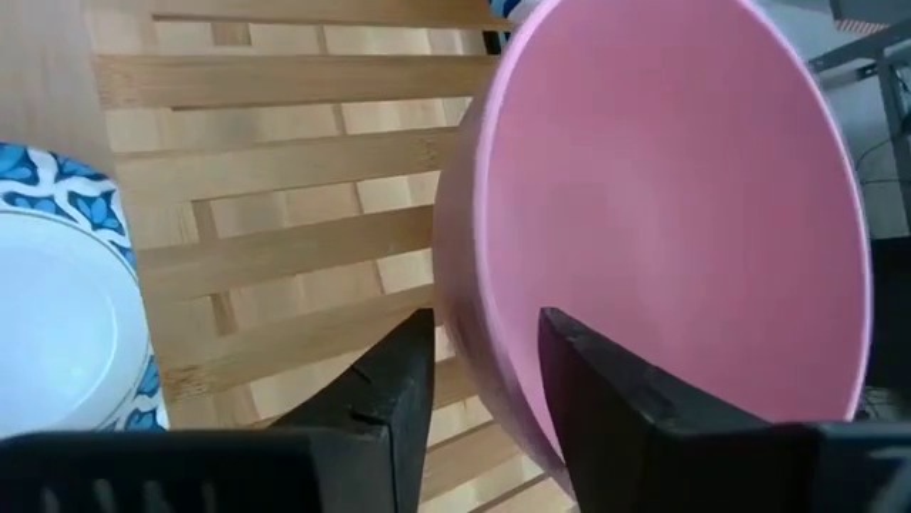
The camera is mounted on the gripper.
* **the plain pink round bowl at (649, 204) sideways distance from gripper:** Right 6 cm
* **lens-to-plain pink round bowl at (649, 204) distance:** 17 cm
